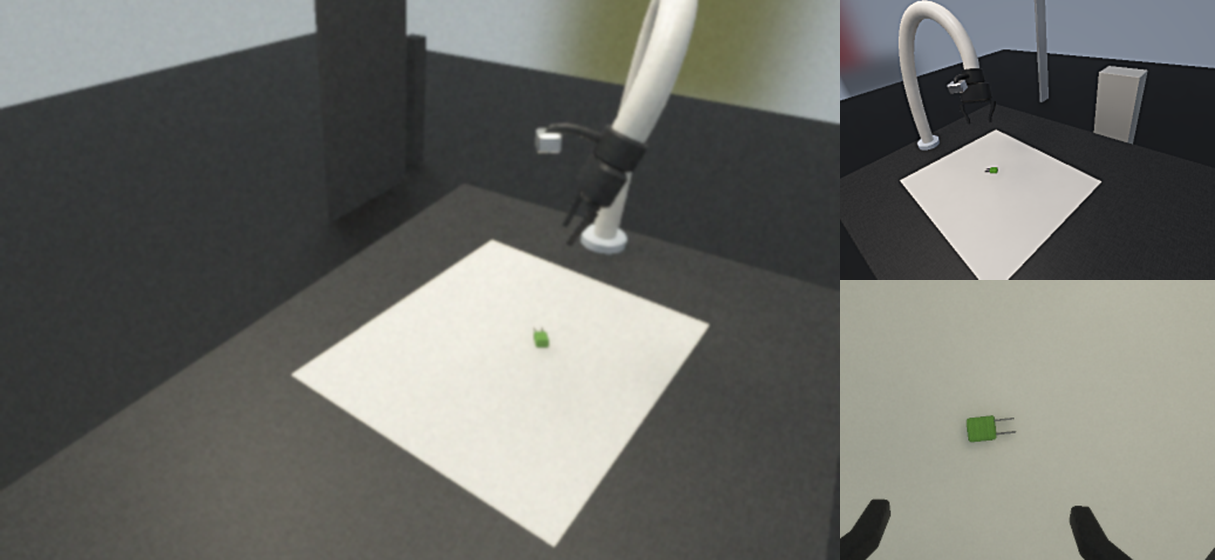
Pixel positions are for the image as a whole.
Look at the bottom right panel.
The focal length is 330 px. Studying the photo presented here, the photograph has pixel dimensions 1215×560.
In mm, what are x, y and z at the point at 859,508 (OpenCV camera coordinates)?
(-172, 92, 319)

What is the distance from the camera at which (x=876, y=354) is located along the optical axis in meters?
0.31

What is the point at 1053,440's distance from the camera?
1.043 ft

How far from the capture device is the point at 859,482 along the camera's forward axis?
31.7 centimetres

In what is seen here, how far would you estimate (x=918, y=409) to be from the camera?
314mm

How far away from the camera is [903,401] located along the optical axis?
0.31m

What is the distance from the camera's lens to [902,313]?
0.31 m

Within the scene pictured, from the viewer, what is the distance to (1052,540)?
324 millimetres

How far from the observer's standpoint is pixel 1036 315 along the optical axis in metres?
0.31

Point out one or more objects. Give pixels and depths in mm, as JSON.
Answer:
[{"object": "plug", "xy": [984, 428], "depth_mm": 299}]
